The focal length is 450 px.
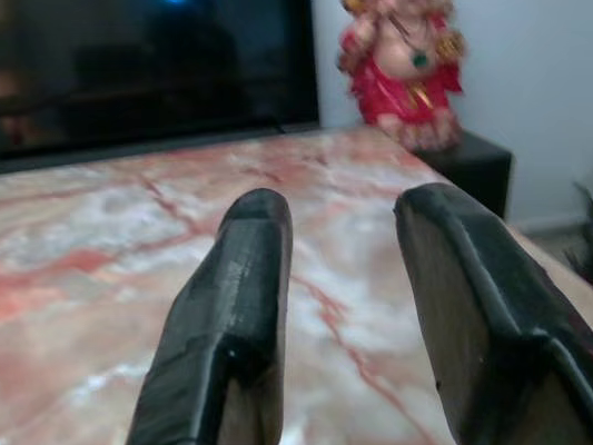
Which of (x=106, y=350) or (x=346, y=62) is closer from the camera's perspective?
(x=106, y=350)

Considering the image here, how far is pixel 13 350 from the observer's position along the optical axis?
0.339 m

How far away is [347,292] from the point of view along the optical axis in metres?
0.372

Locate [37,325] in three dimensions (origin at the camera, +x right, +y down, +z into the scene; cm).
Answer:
(-21.7, 8.6, 36.6)

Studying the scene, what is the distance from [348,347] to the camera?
312 millimetres

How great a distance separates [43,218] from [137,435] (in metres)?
0.607

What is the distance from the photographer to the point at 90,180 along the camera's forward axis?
0.719 meters

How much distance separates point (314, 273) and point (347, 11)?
104.1 cm

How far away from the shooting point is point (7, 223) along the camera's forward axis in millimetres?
577

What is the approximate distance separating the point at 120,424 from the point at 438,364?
0.810ft

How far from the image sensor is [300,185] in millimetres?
600

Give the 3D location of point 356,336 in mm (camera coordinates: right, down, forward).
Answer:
(43, 82, 322)

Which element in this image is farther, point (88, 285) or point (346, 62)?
point (346, 62)

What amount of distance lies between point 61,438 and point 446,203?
27.9 cm

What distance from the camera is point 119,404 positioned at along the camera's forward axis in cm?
28.3

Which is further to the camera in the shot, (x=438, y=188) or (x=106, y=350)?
(x=106, y=350)

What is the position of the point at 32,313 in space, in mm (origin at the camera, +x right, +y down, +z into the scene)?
(-232, 80, 383)

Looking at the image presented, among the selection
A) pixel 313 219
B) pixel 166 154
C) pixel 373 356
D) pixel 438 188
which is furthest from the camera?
pixel 166 154

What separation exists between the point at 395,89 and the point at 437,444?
1120 mm

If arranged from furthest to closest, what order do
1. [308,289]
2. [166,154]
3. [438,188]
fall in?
[166,154] > [308,289] > [438,188]

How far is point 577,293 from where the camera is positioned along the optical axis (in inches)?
13.53

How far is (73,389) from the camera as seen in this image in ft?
0.973

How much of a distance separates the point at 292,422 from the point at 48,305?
0.851ft
